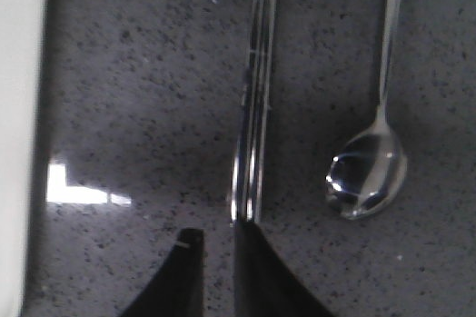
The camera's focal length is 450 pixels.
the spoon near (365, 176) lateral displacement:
Right: 2.7 inches
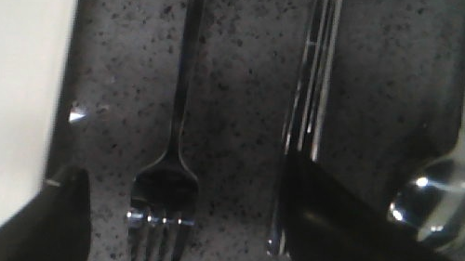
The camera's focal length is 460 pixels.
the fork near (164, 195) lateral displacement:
Left: 0.4 inches
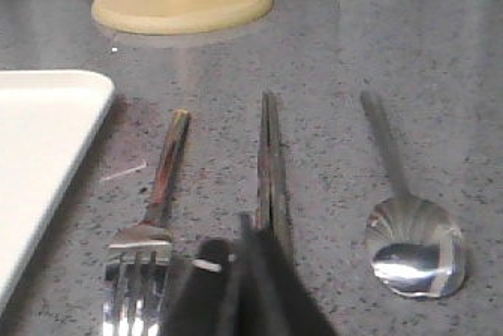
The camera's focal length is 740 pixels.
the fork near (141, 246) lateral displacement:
Left: 1.5 inches
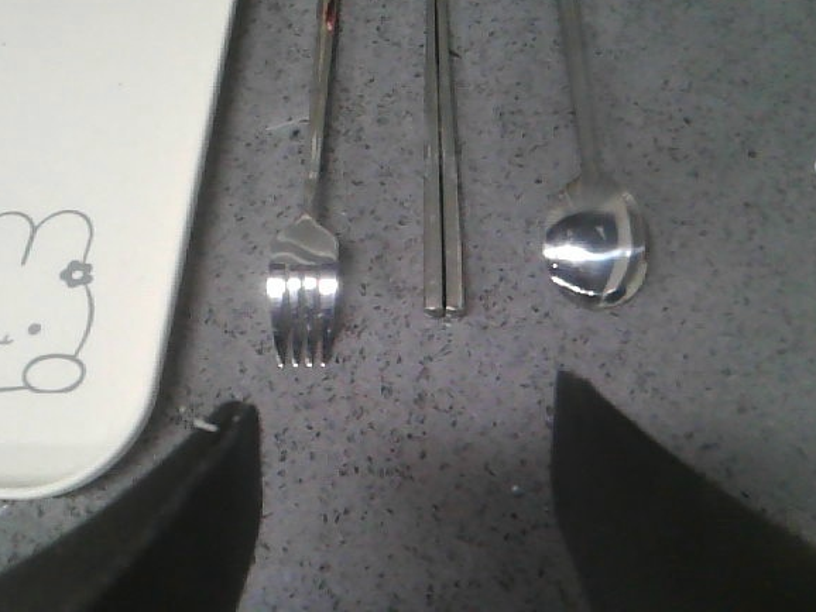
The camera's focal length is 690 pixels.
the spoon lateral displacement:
Right: 2.7 inches
